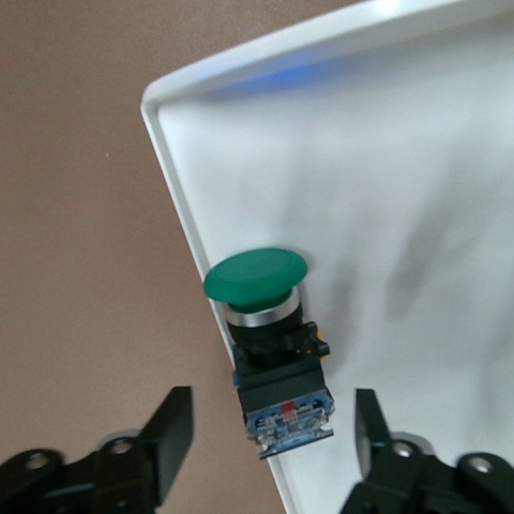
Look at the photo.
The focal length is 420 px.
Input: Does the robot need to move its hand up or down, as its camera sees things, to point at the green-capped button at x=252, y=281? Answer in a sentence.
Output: To aim directly at the green-capped button at x=252, y=281, the end effector must shift, in its own camera frame, up.
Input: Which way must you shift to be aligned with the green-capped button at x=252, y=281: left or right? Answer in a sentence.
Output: For alignment with the green-capped button at x=252, y=281, the direction of travel is left.
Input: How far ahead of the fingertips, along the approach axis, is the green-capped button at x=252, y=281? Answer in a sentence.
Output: Along the gripper's pointing direction, the green-capped button at x=252, y=281 lies ahead of the fingertips by 3.5 centimetres.
